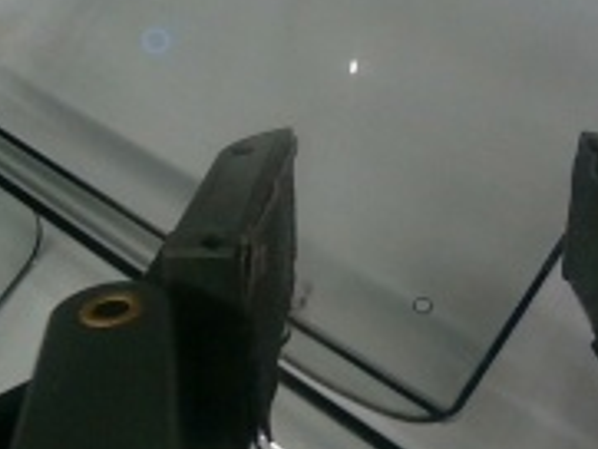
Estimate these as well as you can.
Q1. How far do you reckon point (94, 341) is from the lid near (325, 94)? (in cm)
A1. 12.7

Q2. Which one is closer up, point (94, 341) or the lid near (325, 94)?
A2. point (94, 341)

Q3. Is point (427, 54) nearer than 9 cm to the camera or not? Write 1 for yes and 0 for no.
A3. 0

Q4. I need the depth offset of point (97, 265) relative to point (586, 417), please. (in cm)
A4. 4.9

Q5. Any idea how far point (586, 417) is from point (150, 28)? (in cm)
A5. 15.9

Q6. I'd like to know which is nearer the camera: point (345, 64) or point (150, 28).
A6. point (345, 64)

Q7. Can you tell if point (490, 298) is more than 6 cm away from the camera? Write 1 for yes and 0 for no.
A7. 1

